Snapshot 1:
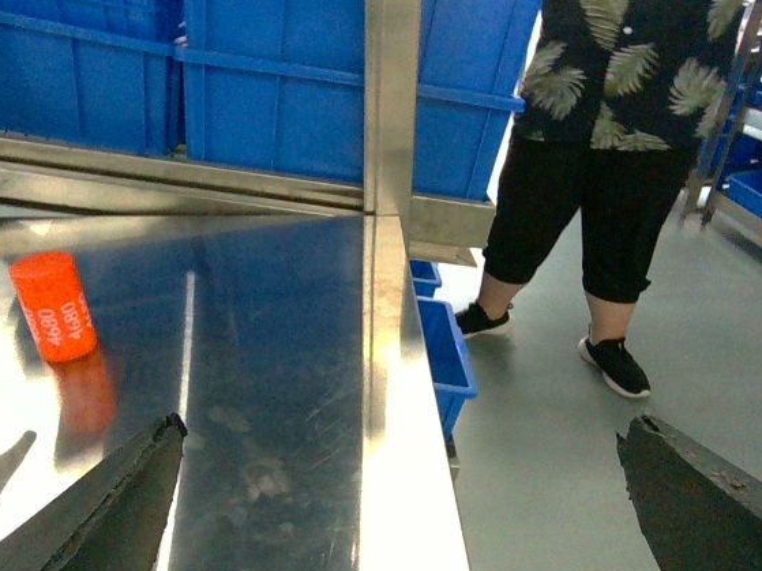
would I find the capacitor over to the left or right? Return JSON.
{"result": "left"}

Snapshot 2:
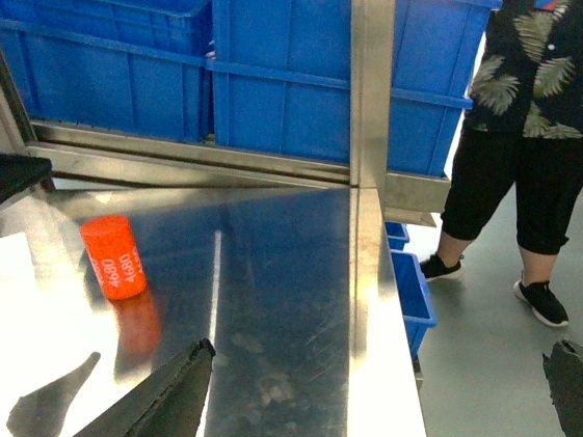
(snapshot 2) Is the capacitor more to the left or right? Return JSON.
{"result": "left"}

